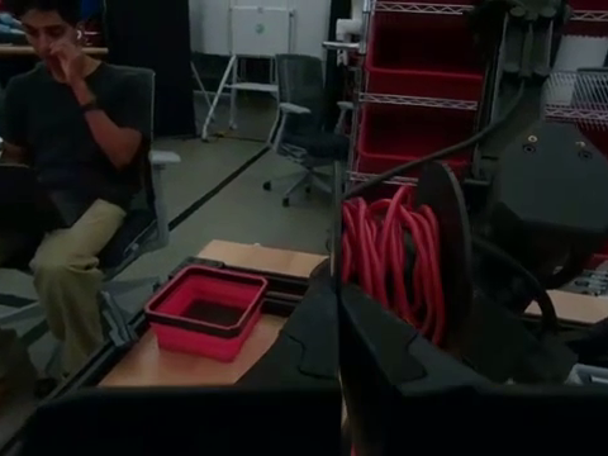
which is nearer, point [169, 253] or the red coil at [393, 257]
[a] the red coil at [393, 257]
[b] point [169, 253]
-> a
